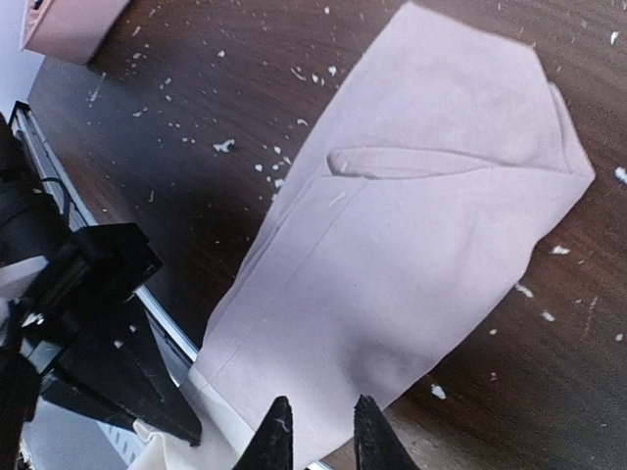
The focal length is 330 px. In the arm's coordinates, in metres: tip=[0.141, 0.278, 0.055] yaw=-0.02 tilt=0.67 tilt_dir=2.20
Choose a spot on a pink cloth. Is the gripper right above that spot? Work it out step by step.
Pink cloth: pixel (443, 161)
Going straight down, the gripper lands at: (365, 373)
Error right in the image ≈ 0.034 m
Error up in the image ≈ 0.086 m
Image right, in the arm's axes = (cos(yaw), sin(yaw)) = (cos(-0.02), sin(-0.02)) = (1.000, -0.020)
Image up, in the arm's axes = (-sin(yaw), cos(yaw)) = (0.020, 1.000)
Move = error right × image right + error up × image up = 0.034 × (1.000, -0.020) + 0.086 × (0.020, 1.000) = (0.036, 0.085) m
Goal = tip + move = (0.141, 0.278) + (0.036, 0.085) = (0.177, 0.363) m
Distance to move = √(0.036² + 0.085²) = 0.092 m
Lined up (within 0.02 m)? 0.092 ≥ 0.02, so no
